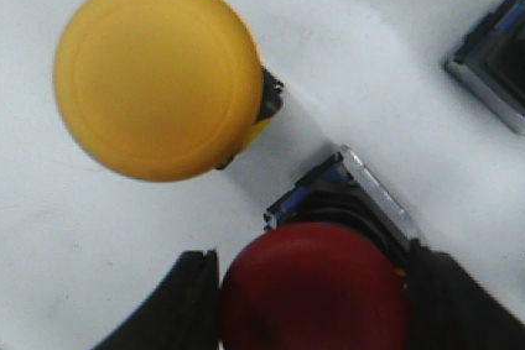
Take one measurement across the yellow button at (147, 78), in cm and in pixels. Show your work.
Physical span ≈ 3.8 cm
Edges: (55, 78), (261, 78)
Span in pixels = 261 − 55 = 206 px
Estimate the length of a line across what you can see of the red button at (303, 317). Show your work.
Physical span ≈ 3.5 cm
Edges: (221, 317), (405, 317)
Span in pixels = 405 − 221 = 184 px
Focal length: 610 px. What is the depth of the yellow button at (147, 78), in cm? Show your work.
Distance from the camera = focal length × physical span ÷ span in pixels = 610 × 3.8 ÷ 206 = 11.3 cm
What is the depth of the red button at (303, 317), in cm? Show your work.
Distance from the camera = focal length × physical span ÷ span in pixels = 610 × 3.5 ÷ 184 = 11.6 cm
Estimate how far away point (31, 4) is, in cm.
18.0
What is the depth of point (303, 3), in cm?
18.3
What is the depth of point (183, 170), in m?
0.114
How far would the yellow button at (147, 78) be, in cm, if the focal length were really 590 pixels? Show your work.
Distance from the camera = focal length × physical span ÷ span in pixels = 590 × 3.8 ÷ 206 = 10.9 cm
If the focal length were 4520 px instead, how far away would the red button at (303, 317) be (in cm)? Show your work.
Distance from the camera = focal length × physical span ÷ span in pixels = 4520 × 3.5 ÷ 184 = 86.0 cm
